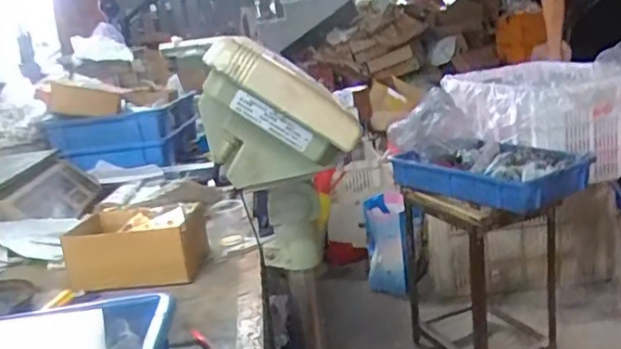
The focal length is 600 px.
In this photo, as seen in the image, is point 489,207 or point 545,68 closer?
point 489,207

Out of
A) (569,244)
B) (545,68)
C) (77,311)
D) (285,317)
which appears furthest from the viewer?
(545,68)

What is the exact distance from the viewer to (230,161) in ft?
1.931

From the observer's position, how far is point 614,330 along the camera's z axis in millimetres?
1562

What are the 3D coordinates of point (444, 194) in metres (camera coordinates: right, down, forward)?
(0.328, 0.049, 1.480)

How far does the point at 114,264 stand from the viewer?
699 millimetres

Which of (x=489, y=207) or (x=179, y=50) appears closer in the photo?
(x=489, y=207)

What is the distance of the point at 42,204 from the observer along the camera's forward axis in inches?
39.48

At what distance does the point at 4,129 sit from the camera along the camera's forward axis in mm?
1315

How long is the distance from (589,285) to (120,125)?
4.449 ft

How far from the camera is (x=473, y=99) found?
76.20 inches

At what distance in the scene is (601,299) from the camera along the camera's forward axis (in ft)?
5.518

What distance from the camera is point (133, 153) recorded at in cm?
139.6

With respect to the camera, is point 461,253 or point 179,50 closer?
point 461,253

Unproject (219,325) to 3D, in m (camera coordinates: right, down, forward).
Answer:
(-0.092, 0.152, 0.609)

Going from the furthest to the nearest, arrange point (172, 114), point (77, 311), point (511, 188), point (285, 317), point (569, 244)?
point (569, 244) > point (285, 317) > point (172, 114) > point (511, 188) > point (77, 311)

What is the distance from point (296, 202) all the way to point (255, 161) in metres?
0.121

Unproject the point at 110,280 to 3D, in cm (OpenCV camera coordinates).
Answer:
(-23.5, 12.5, 70.9)

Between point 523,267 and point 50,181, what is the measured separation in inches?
56.28

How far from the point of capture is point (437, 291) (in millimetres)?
1946

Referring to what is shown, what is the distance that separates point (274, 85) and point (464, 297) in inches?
57.21

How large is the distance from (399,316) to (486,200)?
0.788 meters
